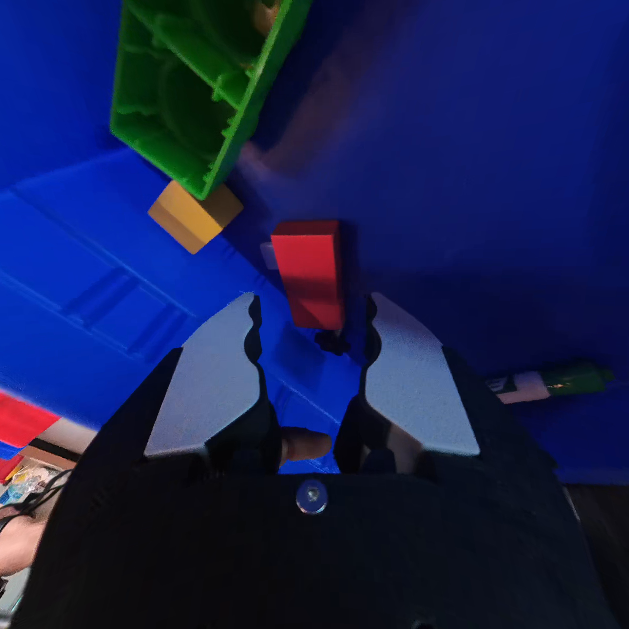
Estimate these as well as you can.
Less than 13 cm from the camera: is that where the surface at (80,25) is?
Yep
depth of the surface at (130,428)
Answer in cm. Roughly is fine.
I'd say 7 cm.
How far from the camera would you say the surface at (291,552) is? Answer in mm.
About 43 mm from the camera.
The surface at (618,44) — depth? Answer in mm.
About 72 mm from the camera.
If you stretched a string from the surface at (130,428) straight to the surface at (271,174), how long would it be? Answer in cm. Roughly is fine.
That's roughly 11 cm.
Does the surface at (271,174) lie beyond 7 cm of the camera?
Yep
